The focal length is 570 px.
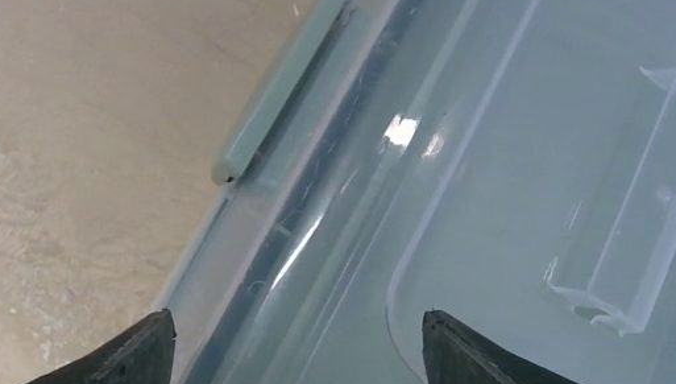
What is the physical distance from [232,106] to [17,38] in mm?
129

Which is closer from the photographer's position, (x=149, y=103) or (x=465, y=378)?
(x=465, y=378)

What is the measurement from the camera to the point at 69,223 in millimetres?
319

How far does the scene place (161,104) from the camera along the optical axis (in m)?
0.343

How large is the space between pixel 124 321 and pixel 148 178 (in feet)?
0.276

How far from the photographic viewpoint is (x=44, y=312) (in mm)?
310

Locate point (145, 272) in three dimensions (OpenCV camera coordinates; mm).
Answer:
(-113, 47, 329)

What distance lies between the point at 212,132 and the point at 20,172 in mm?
112

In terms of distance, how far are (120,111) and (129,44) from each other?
1.66 inches

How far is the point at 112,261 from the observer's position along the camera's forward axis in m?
0.324

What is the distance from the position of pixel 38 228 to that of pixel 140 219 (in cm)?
5.6

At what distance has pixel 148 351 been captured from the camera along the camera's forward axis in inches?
4.57

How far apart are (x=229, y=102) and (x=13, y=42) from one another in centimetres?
12.8

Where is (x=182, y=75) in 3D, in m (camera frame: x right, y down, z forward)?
(-0.096, -0.071, 0.349)

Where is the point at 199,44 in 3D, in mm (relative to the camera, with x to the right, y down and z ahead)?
(-87, -92, 355)

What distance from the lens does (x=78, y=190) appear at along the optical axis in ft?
1.058

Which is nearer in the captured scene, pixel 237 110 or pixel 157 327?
pixel 157 327

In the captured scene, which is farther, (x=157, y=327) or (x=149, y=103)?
(x=149, y=103)

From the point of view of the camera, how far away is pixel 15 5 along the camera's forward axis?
323 mm

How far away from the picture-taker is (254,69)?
0.365 m

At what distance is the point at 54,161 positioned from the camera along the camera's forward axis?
0.320 metres
